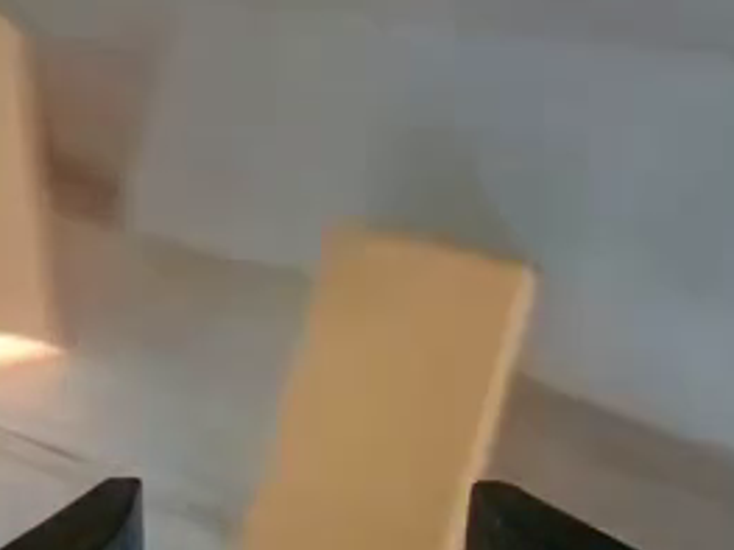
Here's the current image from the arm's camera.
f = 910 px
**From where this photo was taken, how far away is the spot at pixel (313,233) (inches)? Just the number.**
5.9

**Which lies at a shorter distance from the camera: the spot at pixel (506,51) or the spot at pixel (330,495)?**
spot at pixel (330,495)

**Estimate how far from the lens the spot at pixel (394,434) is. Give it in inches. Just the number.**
5.0

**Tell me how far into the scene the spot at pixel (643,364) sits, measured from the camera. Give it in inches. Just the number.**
5.3

